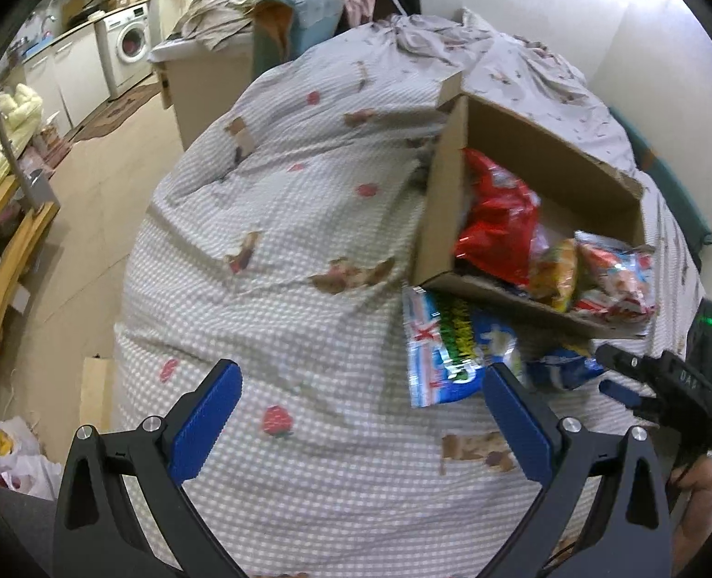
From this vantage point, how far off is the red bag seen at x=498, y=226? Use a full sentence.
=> Measured from the camera, the red bag seen at x=498, y=226 is 17.9 centimetres away.
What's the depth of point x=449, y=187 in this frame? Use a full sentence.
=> The camera is separated from point x=449, y=187 by 21.2 centimetres.
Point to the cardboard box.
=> x=440, y=226
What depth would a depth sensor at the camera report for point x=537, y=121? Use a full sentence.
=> From the viewpoint of this photo, point x=537, y=121 is 56.1 centimetres away.
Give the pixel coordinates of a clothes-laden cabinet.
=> x=207, y=79
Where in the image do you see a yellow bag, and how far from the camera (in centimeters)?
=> x=556, y=275, 21.7 centimetres
